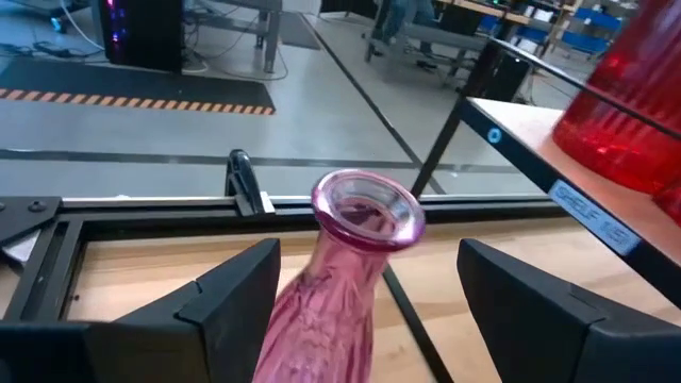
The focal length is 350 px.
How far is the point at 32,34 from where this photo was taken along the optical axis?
2.22 meters

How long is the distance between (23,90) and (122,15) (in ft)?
2.36

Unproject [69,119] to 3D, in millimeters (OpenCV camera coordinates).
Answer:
(-1329, -365, 1660)

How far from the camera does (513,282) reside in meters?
0.08

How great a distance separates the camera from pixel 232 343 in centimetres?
7.1

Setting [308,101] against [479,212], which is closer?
[479,212]

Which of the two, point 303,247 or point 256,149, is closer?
point 303,247

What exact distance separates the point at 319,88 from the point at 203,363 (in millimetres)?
2862

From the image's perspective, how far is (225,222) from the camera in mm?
257

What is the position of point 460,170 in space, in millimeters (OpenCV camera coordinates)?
(799, -162, 2343)

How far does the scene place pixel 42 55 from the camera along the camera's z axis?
207.4cm

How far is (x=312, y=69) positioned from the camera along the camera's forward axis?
3096 millimetres

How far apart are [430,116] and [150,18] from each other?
214.3 centimetres

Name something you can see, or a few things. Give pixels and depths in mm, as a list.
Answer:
- upright pink vase [335,287]: 105 mm

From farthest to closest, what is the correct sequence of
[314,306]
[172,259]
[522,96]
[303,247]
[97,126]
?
1. [522,96]
2. [97,126]
3. [303,247]
4. [172,259]
5. [314,306]

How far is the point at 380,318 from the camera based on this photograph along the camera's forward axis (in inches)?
9.48

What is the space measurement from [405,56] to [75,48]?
2.69m

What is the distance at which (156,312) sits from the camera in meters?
0.06
